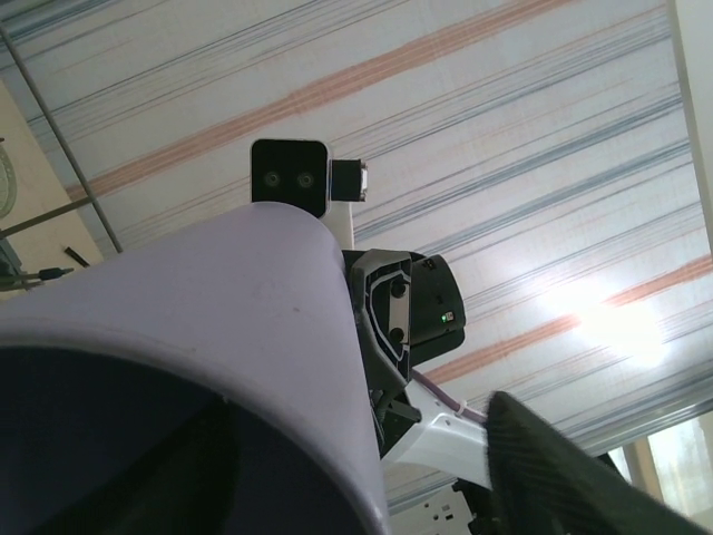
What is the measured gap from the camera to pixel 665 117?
2.356 feet

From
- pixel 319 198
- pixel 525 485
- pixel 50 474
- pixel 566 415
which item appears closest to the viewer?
pixel 525 485

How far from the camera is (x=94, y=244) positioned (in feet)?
1.965

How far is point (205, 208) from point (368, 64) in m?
0.335

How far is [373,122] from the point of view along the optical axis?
2.215 feet

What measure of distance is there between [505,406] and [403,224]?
0.643 meters

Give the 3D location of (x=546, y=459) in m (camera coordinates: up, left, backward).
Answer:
(-0.031, -0.031, -0.069)

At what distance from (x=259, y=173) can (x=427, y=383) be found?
0.835 feet

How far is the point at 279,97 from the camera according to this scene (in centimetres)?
65.2

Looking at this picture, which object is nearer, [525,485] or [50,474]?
[525,485]

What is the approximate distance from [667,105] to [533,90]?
0.239m

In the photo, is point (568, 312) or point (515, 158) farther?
point (568, 312)

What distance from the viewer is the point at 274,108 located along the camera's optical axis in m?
0.655

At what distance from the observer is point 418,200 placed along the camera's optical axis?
0.712 m

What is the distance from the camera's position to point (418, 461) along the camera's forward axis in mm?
366

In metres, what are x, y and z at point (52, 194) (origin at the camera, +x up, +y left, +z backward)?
(0.090, 0.385, -0.553)

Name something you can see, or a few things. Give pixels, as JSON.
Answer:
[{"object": "cup", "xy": [223, 334]}]

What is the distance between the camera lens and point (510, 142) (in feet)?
2.307
